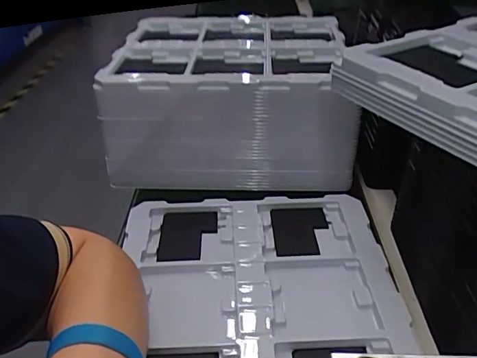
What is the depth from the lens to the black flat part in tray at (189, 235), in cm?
52.4
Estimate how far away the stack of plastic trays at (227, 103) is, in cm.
66.5
